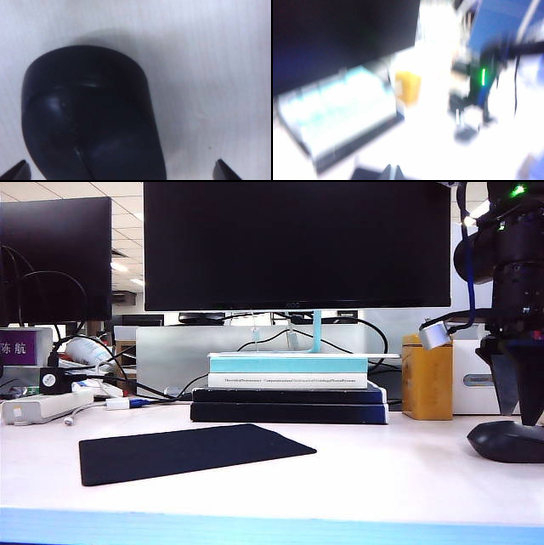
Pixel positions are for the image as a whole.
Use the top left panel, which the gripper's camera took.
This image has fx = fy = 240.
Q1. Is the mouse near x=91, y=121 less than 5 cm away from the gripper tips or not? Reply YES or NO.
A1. YES.

